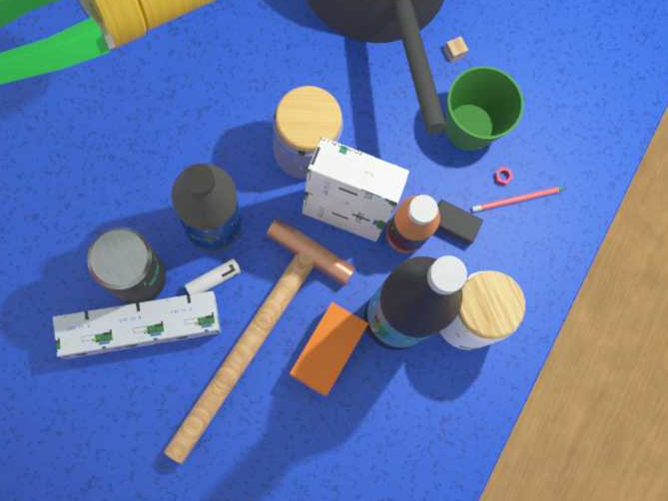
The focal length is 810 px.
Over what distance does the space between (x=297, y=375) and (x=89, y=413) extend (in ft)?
0.793

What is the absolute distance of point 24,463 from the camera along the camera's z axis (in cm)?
89.5

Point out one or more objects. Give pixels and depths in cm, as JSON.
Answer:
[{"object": "block", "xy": [329, 349], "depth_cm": 90.6}, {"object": "pen", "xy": [516, 199], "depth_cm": 99.3}, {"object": "box", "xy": [351, 189], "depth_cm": 81.4}]

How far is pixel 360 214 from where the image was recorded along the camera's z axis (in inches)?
34.92

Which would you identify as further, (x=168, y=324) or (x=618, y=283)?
(x=618, y=283)

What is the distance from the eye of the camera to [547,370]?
5.406 feet

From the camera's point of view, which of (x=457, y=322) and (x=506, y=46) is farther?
(x=506, y=46)

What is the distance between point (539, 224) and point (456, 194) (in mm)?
109

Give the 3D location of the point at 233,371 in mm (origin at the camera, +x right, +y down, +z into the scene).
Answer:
(-114, 137, 908)

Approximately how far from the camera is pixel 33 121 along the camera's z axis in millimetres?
977

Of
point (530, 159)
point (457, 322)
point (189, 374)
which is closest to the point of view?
point (457, 322)

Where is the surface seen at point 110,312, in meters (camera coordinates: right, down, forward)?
(-0.250, 0.070, 0.897)

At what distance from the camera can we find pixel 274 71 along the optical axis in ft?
3.323

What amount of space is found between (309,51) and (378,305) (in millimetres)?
376

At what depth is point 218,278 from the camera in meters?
0.937

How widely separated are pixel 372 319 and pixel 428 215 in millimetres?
129

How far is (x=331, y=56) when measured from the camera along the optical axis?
1023 mm

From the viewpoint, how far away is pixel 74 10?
1010 mm
